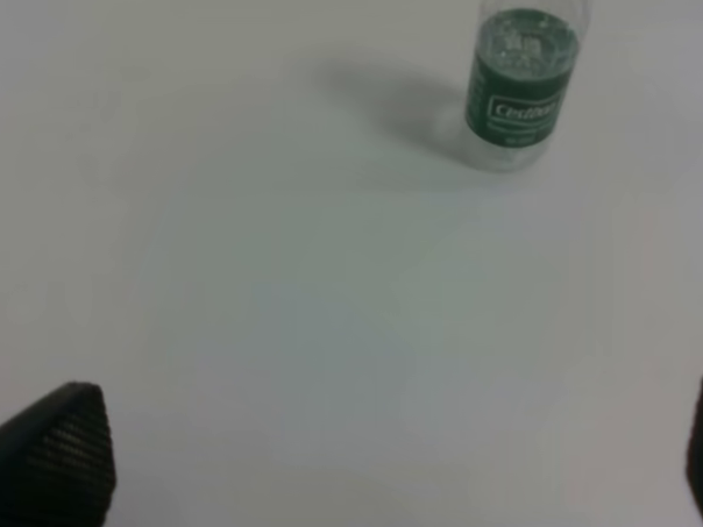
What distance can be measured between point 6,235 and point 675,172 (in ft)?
1.34

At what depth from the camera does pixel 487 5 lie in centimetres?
37.4

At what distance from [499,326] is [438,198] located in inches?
3.70

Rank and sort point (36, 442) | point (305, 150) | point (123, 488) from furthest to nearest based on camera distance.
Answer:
point (305, 150), point (123, 488), point (36, 442)

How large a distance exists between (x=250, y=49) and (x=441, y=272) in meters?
0.23

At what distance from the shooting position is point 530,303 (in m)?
0.39

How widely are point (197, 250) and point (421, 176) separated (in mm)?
146

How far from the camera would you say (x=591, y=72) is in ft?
1.64

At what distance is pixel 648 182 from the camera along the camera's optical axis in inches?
17.30

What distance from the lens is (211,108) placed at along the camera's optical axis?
1.567 feet

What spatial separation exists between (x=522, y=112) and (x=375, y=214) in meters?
0.10

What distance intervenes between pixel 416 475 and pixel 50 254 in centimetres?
24.4

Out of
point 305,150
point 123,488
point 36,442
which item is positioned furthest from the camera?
point 305,150

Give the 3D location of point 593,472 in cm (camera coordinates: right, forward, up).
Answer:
(11.3, 33.3, -9.8)

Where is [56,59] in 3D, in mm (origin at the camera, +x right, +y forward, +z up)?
(-209, 507, 144)

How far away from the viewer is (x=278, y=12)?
53.9 cm

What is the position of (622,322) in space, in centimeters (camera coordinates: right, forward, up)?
(14.5, 38.1, -3.2)

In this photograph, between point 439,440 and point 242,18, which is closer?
point 439,440

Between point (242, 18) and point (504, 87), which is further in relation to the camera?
point (242, 18)

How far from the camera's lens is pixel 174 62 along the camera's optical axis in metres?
0.51

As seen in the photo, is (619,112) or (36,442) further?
(619,112)

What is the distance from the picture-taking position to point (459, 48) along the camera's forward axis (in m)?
0.51

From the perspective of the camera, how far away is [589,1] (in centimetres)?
36.6
